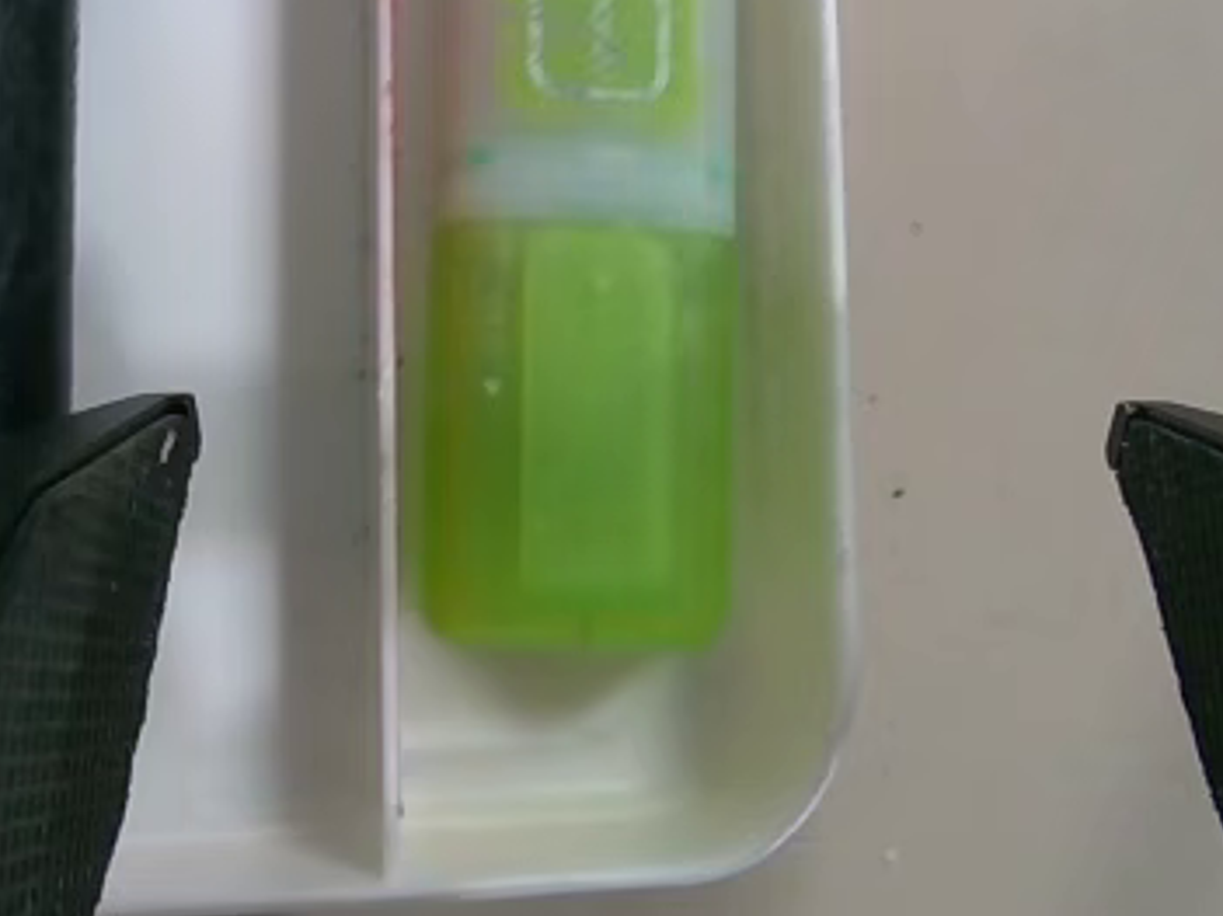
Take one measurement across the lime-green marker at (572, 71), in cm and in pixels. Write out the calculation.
True size ≈ 2.5 cm
Edge pixels: (452, 69), (731, 74)
Size in the image = √((731 − 452)² + (74 − 69)²) = 279 px
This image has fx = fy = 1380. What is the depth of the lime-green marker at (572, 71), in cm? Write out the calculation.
Distance from the camera = focal length × true size ÷ size in the image = 1380 × 2.5 ÷ 279 = 12.4 cm
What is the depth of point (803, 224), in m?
0.129
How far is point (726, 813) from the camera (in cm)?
12.5
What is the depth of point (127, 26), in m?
0.128
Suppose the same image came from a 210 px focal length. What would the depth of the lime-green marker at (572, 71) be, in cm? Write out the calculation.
Distance from the camera = focal length × true size ÷ size in the image = 210 × 2.5 ÷ 279 = 1.9 cm
